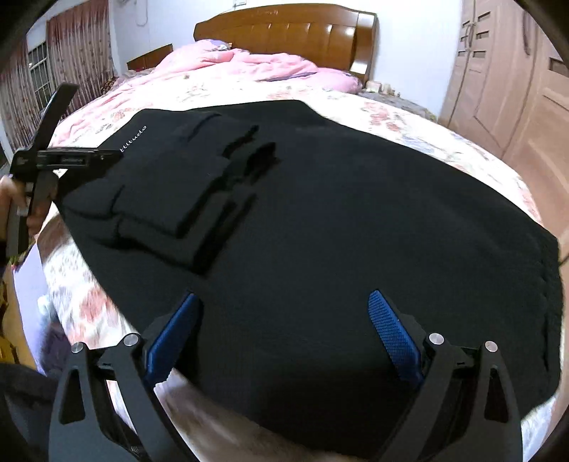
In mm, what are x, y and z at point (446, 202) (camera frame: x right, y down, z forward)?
(155, -33, 169)

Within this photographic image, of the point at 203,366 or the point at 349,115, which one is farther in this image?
the point at 349,115

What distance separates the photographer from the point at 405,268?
0.438ft

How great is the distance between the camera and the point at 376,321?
0.344ft

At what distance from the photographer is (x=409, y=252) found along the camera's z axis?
0.462 feet

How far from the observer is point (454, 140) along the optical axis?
0.985 feet

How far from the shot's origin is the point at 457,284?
121 mm

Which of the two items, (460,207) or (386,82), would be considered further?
(386,82)

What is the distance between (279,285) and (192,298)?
51 millimetres

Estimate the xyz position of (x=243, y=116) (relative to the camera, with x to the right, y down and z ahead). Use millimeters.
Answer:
(-55, -155, 249)

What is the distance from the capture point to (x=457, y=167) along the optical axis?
0.237 meters

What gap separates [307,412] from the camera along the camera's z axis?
8.2 centimetres

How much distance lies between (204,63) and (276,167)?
140.1 centimetres

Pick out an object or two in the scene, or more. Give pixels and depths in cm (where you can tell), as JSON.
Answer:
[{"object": "pink quilt", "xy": [248, 64]}, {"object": "floral bedspread", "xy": [408, 120], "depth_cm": 32.5}, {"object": "wooden headboard", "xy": [292, 32]}, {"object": "window", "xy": [42, 71]}]

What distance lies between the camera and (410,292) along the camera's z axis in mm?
123

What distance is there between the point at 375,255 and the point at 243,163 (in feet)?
0.385

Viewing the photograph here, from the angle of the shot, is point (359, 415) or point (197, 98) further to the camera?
point (197, 98)

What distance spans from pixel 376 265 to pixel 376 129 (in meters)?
0.240
